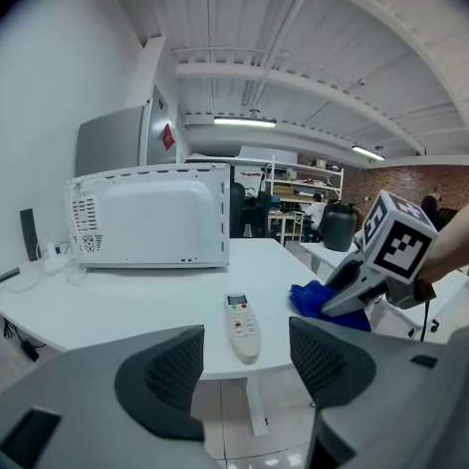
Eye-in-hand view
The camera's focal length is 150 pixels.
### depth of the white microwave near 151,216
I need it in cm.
29 centimeters

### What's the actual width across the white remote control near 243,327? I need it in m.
0.04 meters

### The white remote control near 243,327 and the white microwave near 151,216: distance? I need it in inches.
11 inches

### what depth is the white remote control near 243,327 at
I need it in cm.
20 centimeters

